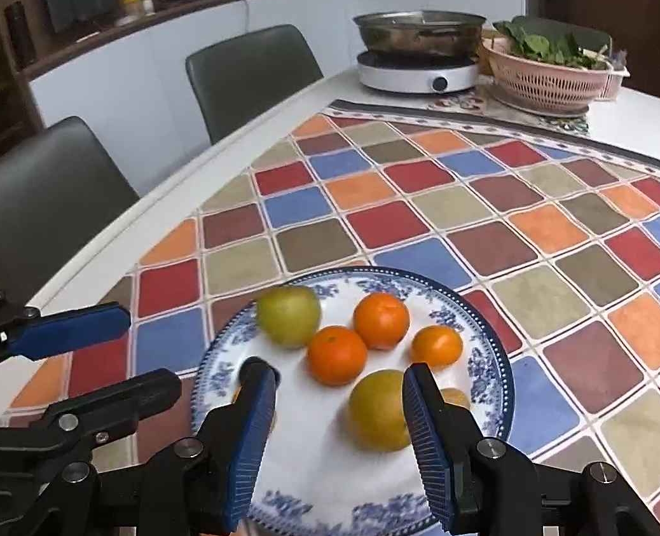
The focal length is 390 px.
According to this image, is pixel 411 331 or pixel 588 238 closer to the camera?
pixel 411 331

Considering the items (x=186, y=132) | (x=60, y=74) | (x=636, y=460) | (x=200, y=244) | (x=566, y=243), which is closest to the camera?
(x=636, y=460)

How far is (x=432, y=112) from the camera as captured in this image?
60.9 centimetres

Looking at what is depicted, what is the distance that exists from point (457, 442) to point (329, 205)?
0.37 m

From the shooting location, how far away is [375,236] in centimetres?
37.9

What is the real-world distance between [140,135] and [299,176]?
2.408ft

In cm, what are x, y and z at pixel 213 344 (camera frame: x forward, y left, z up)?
(28.7, 8.9, -5.9)

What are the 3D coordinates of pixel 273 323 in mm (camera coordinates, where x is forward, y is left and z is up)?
(266, 39, -38)

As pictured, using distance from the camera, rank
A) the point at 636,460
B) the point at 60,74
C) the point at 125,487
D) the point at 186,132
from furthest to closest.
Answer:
the point at 186,132 > the point at 60,74 > the point at 636,460 > the point at 125,487

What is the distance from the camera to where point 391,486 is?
200 millimetres

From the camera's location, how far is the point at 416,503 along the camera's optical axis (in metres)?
0.19

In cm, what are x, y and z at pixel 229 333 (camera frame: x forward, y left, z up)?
(29.5, 7.8, -5.1)

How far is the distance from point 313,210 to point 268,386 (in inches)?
13.04

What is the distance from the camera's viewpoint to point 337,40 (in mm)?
1648

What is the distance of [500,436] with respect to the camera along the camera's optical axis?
202mm

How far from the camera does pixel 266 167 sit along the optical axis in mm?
519

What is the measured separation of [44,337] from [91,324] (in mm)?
24

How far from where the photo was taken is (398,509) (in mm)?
185

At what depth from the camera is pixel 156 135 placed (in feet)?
3.33

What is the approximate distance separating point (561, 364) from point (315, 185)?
336mm

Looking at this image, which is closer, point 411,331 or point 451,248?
point 411,331

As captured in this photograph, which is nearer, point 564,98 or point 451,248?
point 451,248

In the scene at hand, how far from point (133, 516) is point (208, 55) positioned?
2.938ft
